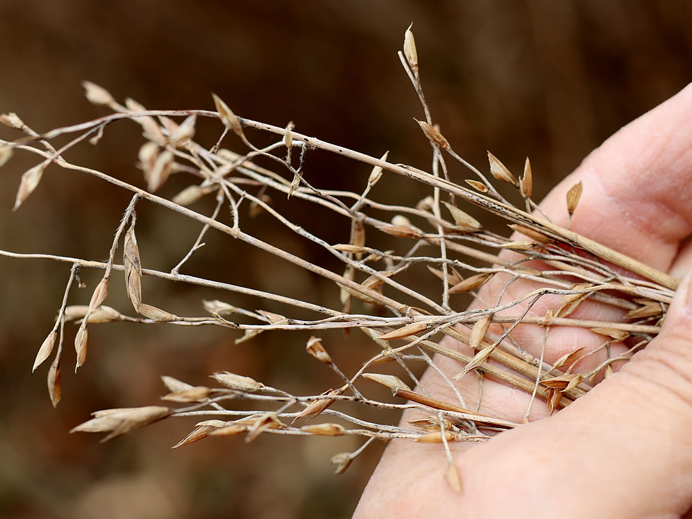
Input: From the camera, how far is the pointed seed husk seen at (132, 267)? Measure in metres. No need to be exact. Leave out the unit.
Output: 0.13
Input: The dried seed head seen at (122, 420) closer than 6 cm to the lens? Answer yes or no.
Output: No.
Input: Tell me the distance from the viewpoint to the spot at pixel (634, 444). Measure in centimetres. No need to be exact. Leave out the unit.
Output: 13
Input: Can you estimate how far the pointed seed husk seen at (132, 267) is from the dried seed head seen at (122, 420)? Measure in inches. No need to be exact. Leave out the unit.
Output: 1
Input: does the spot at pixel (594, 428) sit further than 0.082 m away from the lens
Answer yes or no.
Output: Yes.
